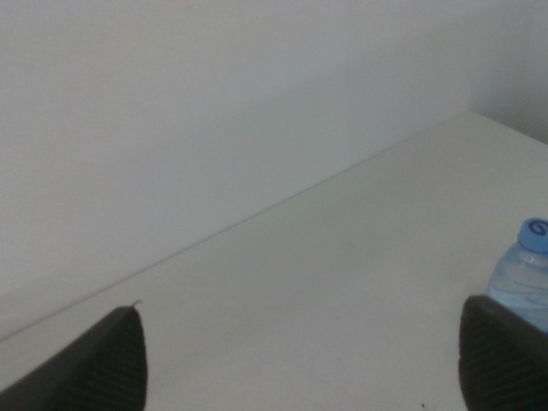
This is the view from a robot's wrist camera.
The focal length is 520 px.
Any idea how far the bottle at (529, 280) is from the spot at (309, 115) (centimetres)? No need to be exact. 36
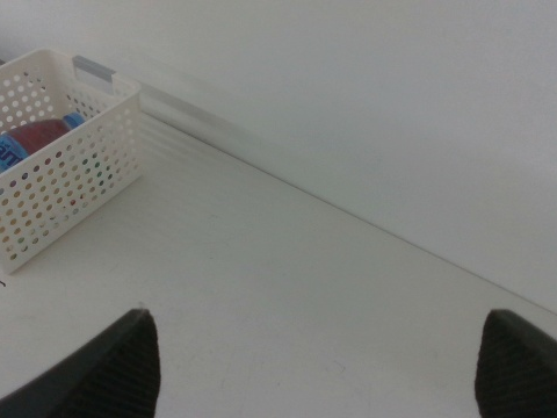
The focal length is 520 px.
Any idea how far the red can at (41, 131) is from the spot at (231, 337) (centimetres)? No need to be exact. 35
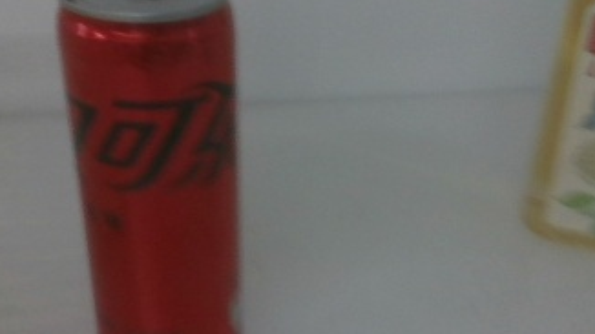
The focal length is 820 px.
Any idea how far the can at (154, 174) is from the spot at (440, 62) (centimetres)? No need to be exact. 35
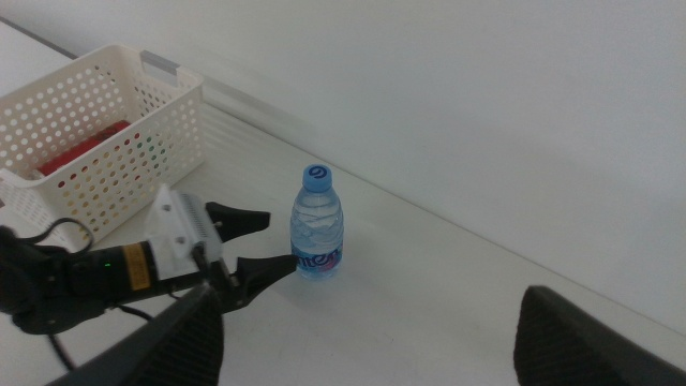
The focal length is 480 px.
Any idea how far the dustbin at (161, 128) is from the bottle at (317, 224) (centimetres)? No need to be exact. 26
